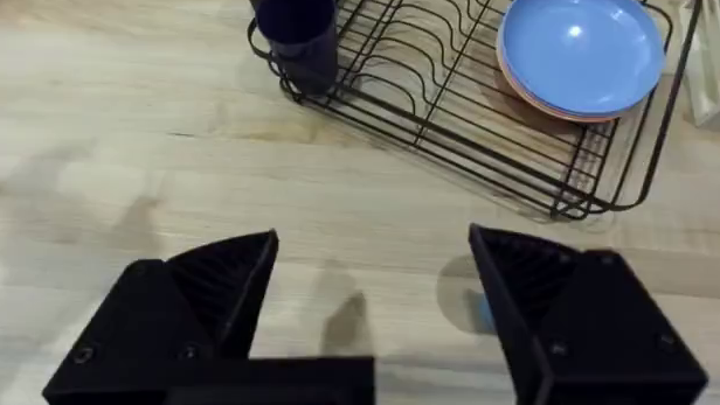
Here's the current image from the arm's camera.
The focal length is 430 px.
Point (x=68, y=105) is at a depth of 50.5 cm.
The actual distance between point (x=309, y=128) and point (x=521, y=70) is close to 24.7 cm.
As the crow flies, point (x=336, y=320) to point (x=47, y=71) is 45.9 cm.
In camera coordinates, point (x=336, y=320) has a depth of 42.0 cm.
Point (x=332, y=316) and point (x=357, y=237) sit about 8.4 cm from each other.
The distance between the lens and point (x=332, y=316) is 42.1 cm.
